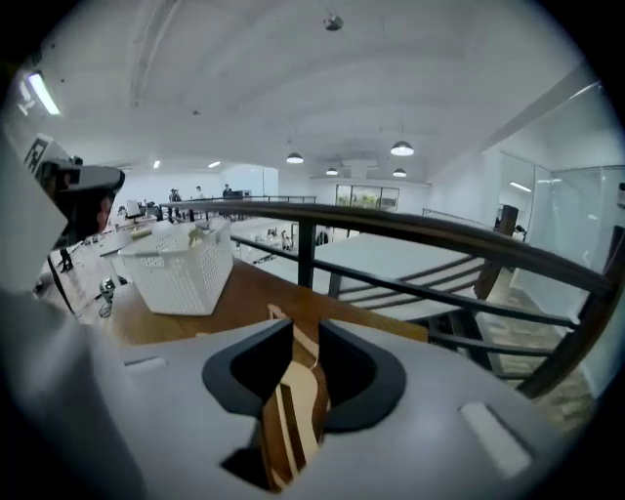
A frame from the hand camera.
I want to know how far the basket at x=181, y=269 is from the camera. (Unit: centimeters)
around 27.8 centimeters

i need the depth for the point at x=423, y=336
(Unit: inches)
around 11.6 inches

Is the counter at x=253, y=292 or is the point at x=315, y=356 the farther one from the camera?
the counter at x=253, y=292

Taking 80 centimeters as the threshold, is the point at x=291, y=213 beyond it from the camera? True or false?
false

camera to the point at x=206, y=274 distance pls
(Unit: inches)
around 13.6 inches

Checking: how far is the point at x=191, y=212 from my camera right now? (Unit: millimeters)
around 1275 millimeters

